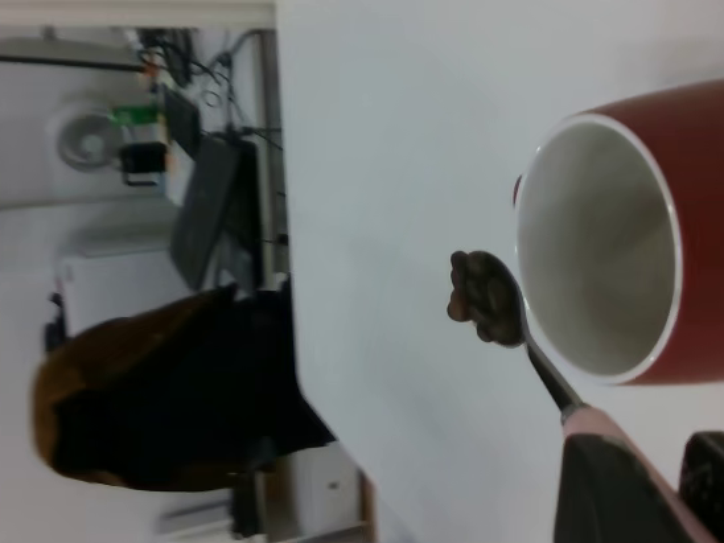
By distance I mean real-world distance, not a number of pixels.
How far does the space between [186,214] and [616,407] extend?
120.1 centimetres

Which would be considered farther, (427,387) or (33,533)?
(33,533)

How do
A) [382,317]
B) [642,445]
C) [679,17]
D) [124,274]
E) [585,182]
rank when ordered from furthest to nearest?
[124,274]
[382,317]
[642,445]
[679,17]
[585,182]

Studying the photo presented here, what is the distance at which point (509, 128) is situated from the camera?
433 mm

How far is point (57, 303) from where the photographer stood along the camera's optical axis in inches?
116.89

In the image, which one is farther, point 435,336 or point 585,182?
point 435,336

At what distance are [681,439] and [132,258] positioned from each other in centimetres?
270.3

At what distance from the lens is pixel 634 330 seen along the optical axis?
245 millimetres

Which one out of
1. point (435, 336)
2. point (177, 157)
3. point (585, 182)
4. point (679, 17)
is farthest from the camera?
point (177, 157)

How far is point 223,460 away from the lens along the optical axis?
2142 millimetres

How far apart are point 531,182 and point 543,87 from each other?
0.516 ft

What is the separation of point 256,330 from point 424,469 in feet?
5.503

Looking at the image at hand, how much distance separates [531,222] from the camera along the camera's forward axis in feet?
0.868

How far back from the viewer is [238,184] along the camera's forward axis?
1312 mm

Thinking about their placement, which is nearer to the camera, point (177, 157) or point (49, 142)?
point (177, 157)

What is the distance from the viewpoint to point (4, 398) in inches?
117.24

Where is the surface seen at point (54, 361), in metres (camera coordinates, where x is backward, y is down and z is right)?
(-2.270, 0.256, -0.874)

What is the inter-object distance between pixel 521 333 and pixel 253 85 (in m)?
1.090

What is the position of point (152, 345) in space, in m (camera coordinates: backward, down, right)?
(-2.246, 0.209, -0.589)

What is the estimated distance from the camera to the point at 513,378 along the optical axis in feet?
1.532

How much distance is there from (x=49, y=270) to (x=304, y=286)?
7.816 feet

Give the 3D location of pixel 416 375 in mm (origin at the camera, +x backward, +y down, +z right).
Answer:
(-600, 78, 41)

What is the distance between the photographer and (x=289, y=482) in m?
2.815
